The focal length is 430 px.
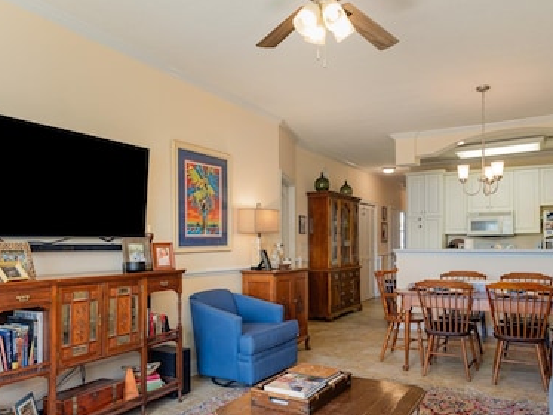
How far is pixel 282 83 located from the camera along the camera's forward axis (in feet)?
13.9

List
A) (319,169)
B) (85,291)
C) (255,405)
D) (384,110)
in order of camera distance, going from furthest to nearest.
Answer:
(319,169) → (384,110) → (85,291) → (255,405)

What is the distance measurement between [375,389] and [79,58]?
2990mm

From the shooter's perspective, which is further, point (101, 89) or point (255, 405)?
point (101, 89)

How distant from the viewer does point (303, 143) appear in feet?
21.8

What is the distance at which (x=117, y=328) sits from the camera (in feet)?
9.37

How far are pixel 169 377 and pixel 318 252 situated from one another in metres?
3.75

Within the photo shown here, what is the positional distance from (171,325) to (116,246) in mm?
871

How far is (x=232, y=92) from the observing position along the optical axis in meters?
4.53

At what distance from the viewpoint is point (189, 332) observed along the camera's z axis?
3983mm

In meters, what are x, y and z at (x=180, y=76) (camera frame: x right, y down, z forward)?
(-0.85, -1.16, 4.07)

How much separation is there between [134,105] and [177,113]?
0.47 meters

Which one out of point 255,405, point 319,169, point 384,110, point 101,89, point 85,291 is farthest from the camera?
point 319,169

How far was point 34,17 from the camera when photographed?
3.04m

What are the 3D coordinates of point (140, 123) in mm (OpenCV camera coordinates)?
(-1100, -669, 3703)

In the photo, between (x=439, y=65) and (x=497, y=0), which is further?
(x=439, y=65)

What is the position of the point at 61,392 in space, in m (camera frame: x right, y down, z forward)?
(-1.37, 1.19, 2.78)

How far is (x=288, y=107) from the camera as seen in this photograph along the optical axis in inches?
196

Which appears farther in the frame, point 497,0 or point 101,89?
point 101,89

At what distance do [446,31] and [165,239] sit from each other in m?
2.77

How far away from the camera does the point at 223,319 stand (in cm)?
354

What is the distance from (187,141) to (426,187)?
4.96 m

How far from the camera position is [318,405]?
192 cm
